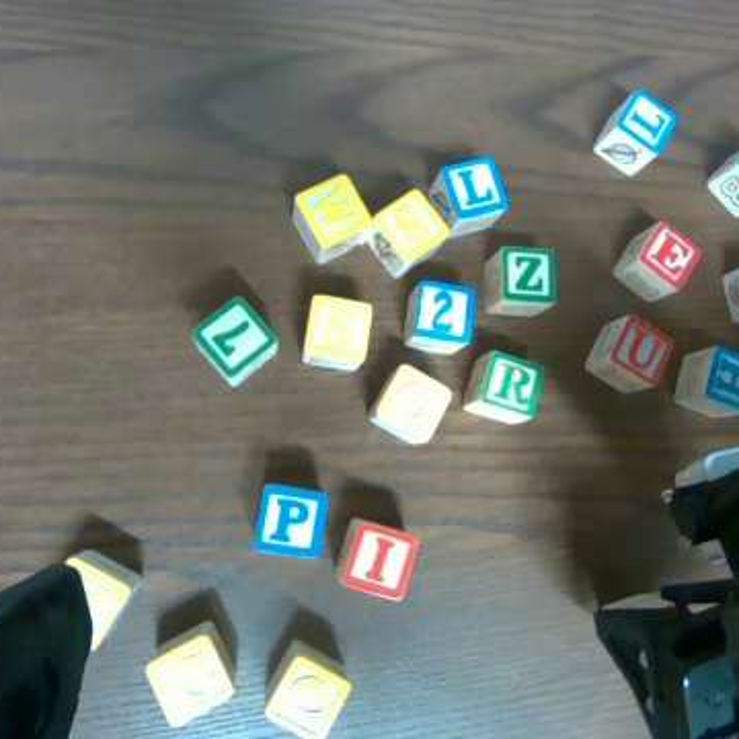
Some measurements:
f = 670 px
fingers closest to the blue block located at (294, 506) or the cube located at (522, 265): the blue block
lateral and vertical TCP move to the yellow block located at (187, 674): left 9 cm and down 18 cm
camera-to-yellow block located at (187, 674) distance: 29 cm
